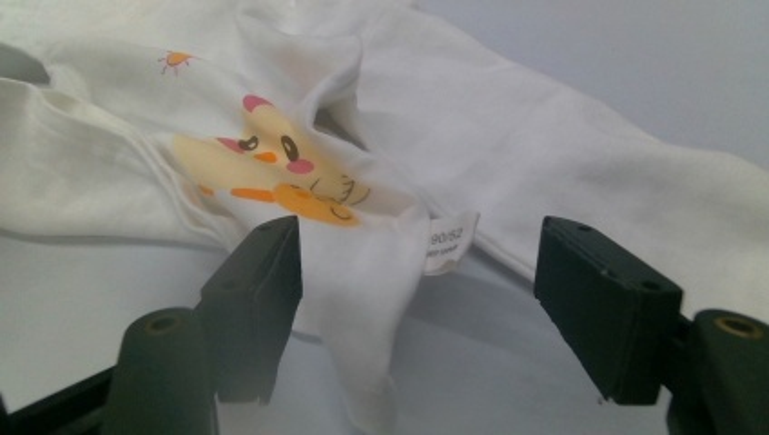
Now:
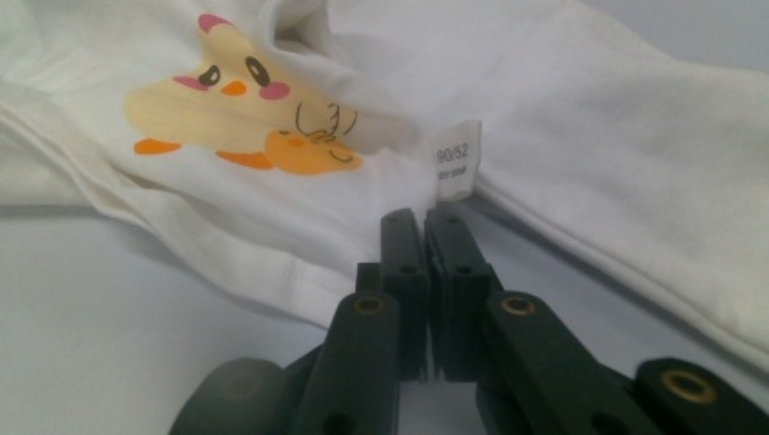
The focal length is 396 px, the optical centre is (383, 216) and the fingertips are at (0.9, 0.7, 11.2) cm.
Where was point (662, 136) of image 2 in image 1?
[648, 207]
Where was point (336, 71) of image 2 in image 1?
[360, 155]
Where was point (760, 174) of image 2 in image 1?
[733, 242]
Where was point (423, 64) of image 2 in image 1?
[437, 140]
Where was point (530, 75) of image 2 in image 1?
[531, 151]
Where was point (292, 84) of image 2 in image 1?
[318, 162]
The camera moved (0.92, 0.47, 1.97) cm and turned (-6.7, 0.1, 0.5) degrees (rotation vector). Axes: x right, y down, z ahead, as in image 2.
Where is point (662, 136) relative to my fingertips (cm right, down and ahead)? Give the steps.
Same point in image 1: (648, 207)
Lens distortion: small
Without the rotation = (648, 207) rotated by (6.7, -0.1, -0.5) degrees = (649, 158)
Disparity in y = 158 - 136 = 22 px
Pixels from centre = 158 - 216 = -58 px
Depth = (focal length · move down - pixels from centre · move ahead) / disparity = (396 · 0.47 - (-58) · 1.97) / 22 = (186.12 - (-114.26)) / 22 = 300.38 / 22 = 13.7 cm
Right of the camera = (x - centre x) · depth / focal length = (662 - 383) · 13.7 / 396 = 9.7 cm
Down from the camera = (y - centre y) · depth / focal length = (136 - 216) · 13.7 / 396 = -2.8 cm
From the fingertips = (right, down, depth) - fingertips = (9.7, -2.8, 13.7) - (0.9, 0.7, 11.2) = (8.8, -3.5, 2.5) cm
Between the fingers? no
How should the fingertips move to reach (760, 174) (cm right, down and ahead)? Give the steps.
Same point in image 1: (733, 242)
Lens distortion: small
Without the rotation = (733, 242) rotated by (6.7, -0.1, -0.5) degrees = (732, 193)
Disparity in x = 732 - 760 = -28 px
Pixels from centre = 732 - 383 = 349 px
Depth = (focal length · move right - pixels from centre · move ahead) / disparity = (396 · 0.92 - 349 · 1.97) / (-28) = (364.32 - 687.53) / (-28) = -323.21 / (-28) = 11.5 cm
Right of the camera ≈ 11.1 cm
Down from the camera ≈ -1.2 cm
From the fingertips = (right, down, depth) - fingertips = (11.1, -1.2, 11.5) - (0.9, 0.7, 11.2) = (10.2, -1.9, 0.3) cm
Between the fingers? no
